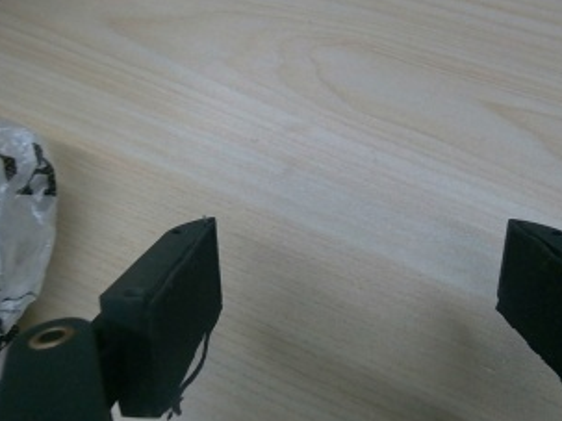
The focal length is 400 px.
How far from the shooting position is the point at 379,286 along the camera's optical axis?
4.65 inches

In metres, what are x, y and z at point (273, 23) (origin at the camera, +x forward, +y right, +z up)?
(0.169, -0.002, 0.078)

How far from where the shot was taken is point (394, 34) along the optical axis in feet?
0.522

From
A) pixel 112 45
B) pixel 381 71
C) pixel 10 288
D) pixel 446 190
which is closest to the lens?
pixel 10 288

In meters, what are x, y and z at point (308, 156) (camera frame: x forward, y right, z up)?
(0.140, 0.010, 0.019)

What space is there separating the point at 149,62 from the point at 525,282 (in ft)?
0.507

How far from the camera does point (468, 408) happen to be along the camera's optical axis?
101 millimetres

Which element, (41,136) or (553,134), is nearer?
(553,134)

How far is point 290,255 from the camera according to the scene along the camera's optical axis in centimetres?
12.6

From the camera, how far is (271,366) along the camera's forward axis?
0.113 m

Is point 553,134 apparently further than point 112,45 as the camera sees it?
No

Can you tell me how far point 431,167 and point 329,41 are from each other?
68 mm

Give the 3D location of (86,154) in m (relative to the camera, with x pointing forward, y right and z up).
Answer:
(0.151, -0.068, 0.020)

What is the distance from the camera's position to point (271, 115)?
149 mm

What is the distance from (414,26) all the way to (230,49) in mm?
75

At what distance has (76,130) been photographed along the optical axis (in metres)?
0.156

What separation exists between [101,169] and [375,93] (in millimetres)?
102

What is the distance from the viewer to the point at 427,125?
139 mm

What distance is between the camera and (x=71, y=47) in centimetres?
17.6

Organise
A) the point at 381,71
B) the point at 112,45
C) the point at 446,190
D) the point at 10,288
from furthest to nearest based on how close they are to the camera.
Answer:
1. the point at 112,45
2. the point at 381,71
3. the point at 446,190
4. the point at 10,288

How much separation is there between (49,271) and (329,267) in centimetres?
8.8

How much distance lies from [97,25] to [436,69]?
14.2 cm

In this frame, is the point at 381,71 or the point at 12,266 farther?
the point at 381,71
